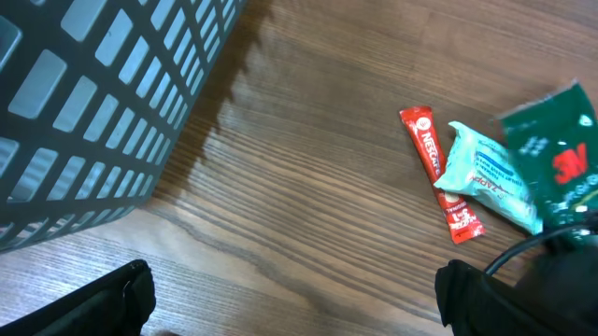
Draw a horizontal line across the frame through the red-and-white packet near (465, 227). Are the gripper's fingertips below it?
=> Yes.
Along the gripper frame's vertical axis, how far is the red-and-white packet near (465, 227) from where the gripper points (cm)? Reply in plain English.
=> It's 12.5 cm down in the gripper's frame.
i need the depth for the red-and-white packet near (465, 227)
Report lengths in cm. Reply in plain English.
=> I'd estimate 32.1 cm.
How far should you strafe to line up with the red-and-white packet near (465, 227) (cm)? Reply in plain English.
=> 17.6 cm right, roughly.
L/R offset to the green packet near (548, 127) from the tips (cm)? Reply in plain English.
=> About 23.8 cm right, I think.
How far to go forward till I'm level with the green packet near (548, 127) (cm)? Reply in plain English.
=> 20.6 cm in the pointing direction.
